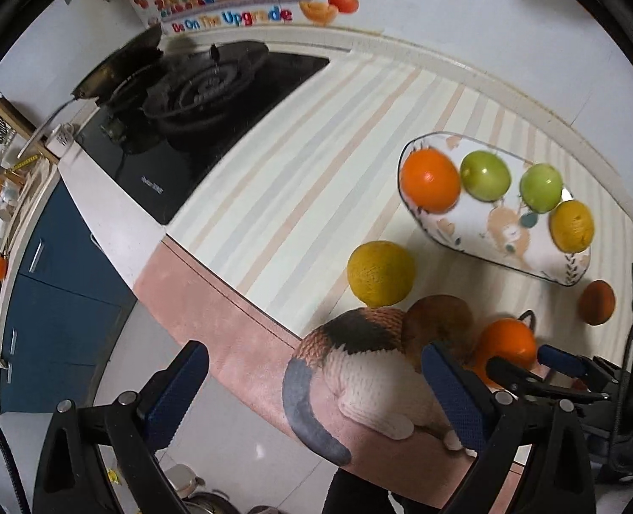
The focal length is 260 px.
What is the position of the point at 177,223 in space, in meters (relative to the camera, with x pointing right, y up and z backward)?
(-0.177, 0.043, -0.297)

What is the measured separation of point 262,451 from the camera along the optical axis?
84.0 cm

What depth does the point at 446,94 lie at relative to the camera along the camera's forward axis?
32.1 centimetres

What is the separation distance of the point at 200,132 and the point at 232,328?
0.303m

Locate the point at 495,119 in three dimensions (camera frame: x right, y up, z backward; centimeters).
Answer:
(28.1, 21.9, -29.7)

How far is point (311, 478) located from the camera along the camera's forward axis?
0.778 meters

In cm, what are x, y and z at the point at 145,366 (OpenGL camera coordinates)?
(-85.1, -53.9, -101.3)

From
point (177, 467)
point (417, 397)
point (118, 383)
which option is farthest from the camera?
point (118, 383)

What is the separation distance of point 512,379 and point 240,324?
0.242m

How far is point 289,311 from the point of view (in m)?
0.244

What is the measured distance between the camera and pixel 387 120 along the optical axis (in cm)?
31.0

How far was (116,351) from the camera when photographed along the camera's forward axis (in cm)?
105.3

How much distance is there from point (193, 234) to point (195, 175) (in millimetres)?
91

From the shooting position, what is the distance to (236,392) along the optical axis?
0.223 meters

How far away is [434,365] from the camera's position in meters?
0.094

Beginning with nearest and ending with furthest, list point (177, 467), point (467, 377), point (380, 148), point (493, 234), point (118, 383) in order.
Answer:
point (467, 377), point (493, 234), point (380, 148), point (177, 467), point (118, 383)

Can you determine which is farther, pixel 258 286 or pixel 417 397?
pixel 258 286

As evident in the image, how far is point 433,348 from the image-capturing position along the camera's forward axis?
98 millimetres

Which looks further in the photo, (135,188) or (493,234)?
(135,188)

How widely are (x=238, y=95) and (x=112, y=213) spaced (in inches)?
11.32

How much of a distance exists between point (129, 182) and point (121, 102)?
36.2 cm

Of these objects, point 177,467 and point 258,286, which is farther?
point 177,467

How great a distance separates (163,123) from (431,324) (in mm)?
503
